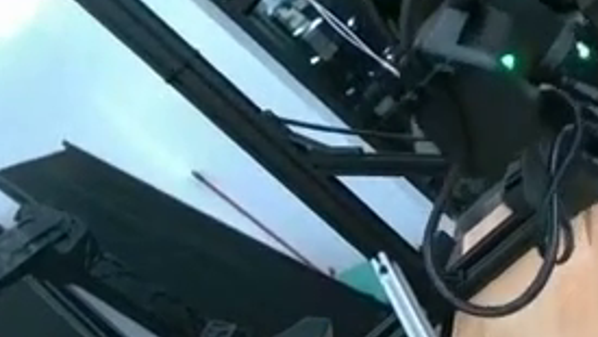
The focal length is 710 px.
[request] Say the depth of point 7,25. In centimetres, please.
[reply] 344.2 cm, roughly.
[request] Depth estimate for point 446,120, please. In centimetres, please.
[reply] It's roughly 36.8 cm from the lens.
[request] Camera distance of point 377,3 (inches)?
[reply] The camera is 16.4 in from point 377,3.
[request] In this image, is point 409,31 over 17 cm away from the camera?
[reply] Yes
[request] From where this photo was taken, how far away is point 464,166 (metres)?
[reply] Looks like 0.381 m.
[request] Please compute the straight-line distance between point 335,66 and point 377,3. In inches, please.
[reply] roughly 130.6 in
